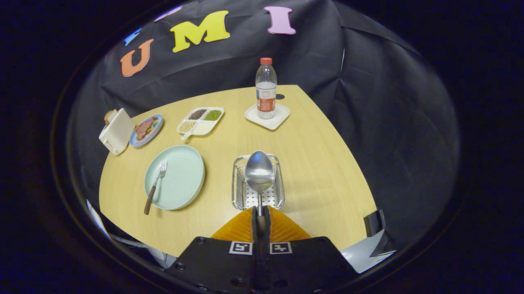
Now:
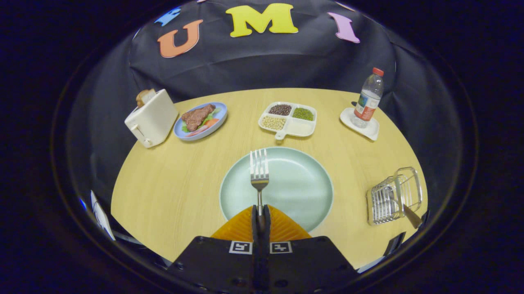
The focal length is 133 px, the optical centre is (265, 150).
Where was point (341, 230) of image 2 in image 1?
[217, 211]
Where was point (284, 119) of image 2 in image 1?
[195, 123]
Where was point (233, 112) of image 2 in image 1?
[168, 121]
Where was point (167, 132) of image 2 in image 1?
[127, 142]
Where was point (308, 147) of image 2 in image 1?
[206, 143]
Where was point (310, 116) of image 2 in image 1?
[217, 117]
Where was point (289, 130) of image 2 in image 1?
[195, 131]
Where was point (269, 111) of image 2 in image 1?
[189, 117]
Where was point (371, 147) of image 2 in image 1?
[269, 136]
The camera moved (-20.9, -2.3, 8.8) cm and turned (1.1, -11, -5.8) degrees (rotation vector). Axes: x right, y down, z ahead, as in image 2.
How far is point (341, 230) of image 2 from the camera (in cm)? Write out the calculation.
Same point in image 1: (217, 211)
Lens distortion: too large to triangulate
Estimated depth: about 16.4 cm
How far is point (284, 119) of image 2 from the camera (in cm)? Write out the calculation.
Same point in image 1: (195, 123)
Lens distortion: too large to triangulate
Estimated depth: about 36.9 cm
